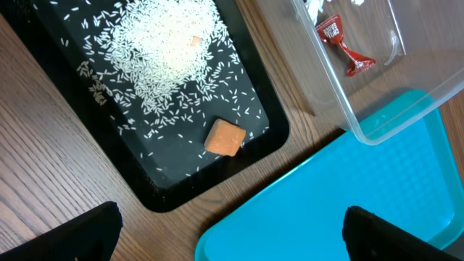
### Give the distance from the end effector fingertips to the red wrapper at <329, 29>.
26.5cm

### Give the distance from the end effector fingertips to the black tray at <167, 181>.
21.6cm

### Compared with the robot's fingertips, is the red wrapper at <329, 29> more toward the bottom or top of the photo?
top

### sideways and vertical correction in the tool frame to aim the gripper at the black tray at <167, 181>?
left 8.1cm, down 11.3cm

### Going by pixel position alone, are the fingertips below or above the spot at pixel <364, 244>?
above

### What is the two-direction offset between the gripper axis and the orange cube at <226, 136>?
left 0.7cm, down 5.3cm

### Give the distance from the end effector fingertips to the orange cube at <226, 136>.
18.0cm

